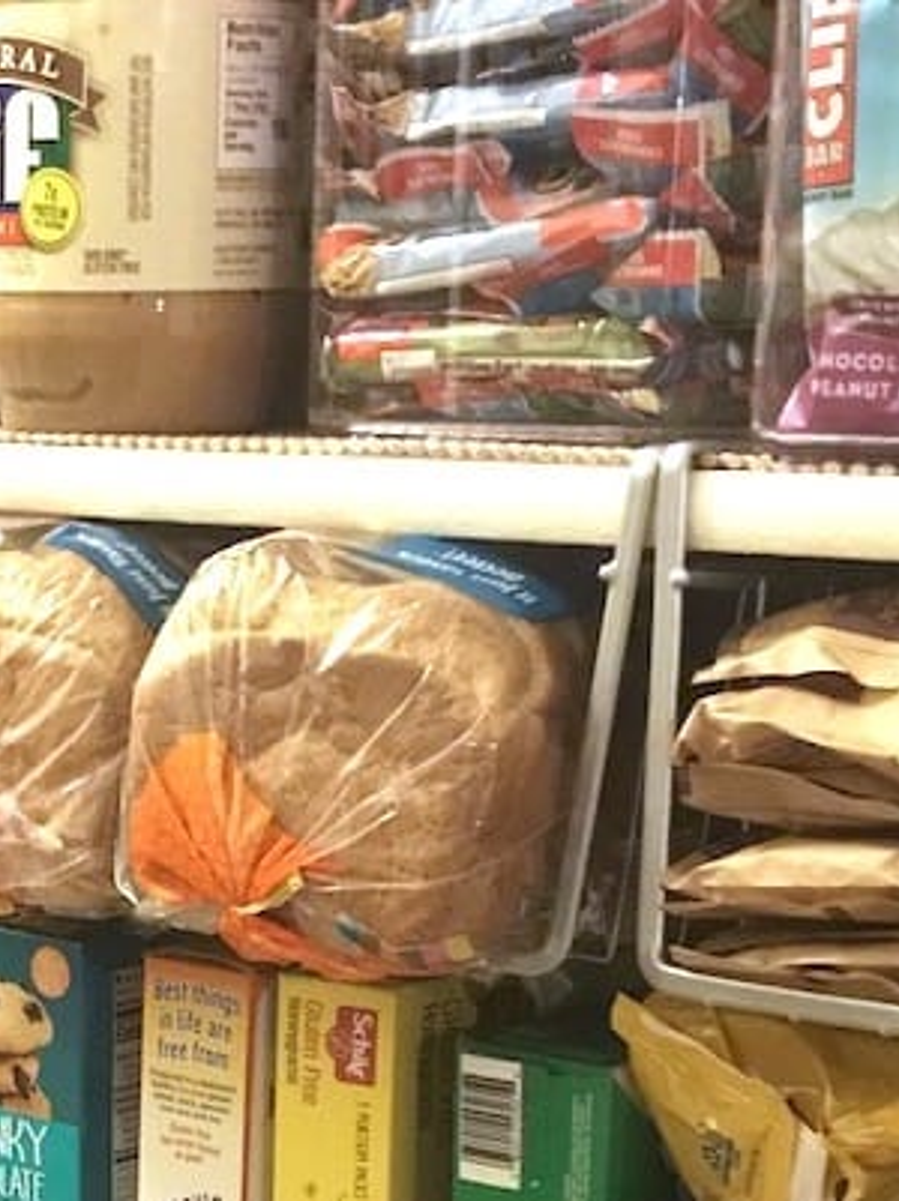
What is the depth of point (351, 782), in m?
0.909
